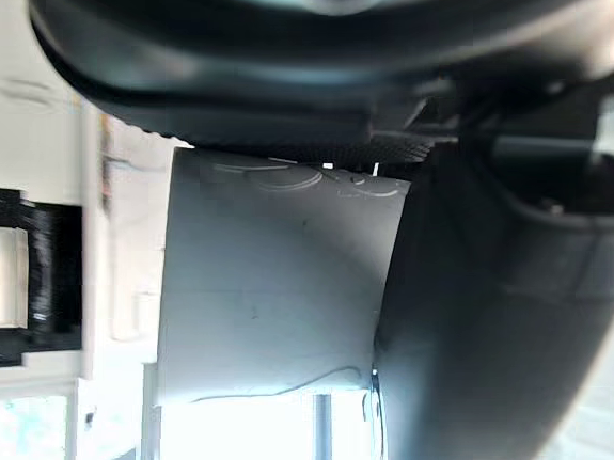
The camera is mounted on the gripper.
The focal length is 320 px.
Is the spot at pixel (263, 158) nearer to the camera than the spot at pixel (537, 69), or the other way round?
spot at pixel (537, 69)

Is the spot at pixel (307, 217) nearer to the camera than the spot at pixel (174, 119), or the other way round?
spot at pixel (174, 119)

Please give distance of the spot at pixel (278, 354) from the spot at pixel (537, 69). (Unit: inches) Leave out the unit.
2.7

